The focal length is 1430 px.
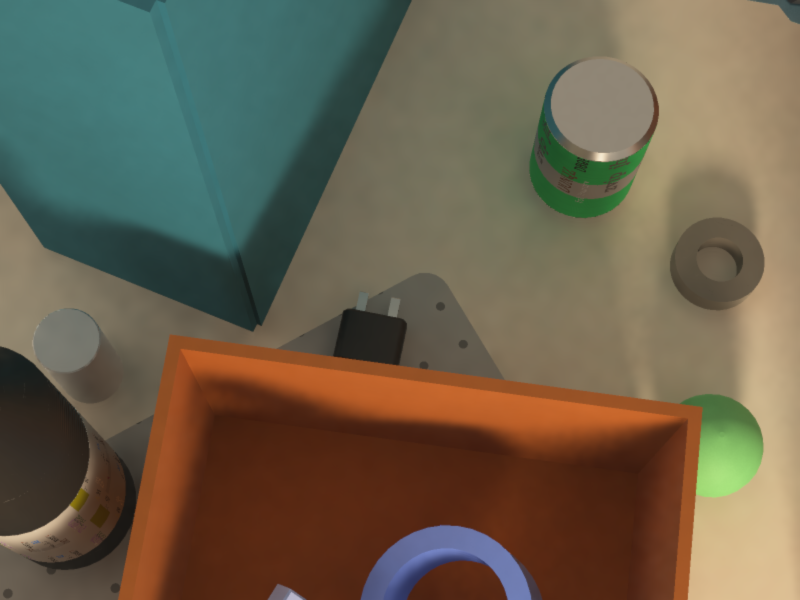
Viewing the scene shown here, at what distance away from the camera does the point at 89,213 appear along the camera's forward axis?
86.9 centimetres

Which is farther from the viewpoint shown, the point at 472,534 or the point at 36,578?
the point at 36,578

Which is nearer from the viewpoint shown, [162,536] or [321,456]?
[162,536]

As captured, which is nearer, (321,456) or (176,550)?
(176,550)

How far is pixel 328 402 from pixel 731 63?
0.41m

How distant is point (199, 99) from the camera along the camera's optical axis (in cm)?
65.1

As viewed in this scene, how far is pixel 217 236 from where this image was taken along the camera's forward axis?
80.5 cm

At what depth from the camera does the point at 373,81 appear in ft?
3.41

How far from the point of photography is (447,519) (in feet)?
3.09

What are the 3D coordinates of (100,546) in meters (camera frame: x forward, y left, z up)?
(0.905, 0.189, -0.156)

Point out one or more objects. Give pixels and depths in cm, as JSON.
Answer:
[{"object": "ball", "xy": [726, 445], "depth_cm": 89.6}, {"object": "cylinder", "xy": [78, 355], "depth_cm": 89.4}]

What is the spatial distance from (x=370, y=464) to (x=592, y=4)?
0.38 metres

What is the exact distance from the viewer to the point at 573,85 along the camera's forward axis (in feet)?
3.02

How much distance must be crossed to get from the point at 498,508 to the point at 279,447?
15.1 cm

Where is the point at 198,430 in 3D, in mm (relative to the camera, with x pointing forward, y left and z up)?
(903, 127, -82)

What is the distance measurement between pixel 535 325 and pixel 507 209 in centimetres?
8.7

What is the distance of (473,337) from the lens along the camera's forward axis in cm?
98.3

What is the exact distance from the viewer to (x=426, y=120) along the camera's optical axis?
3.390ft
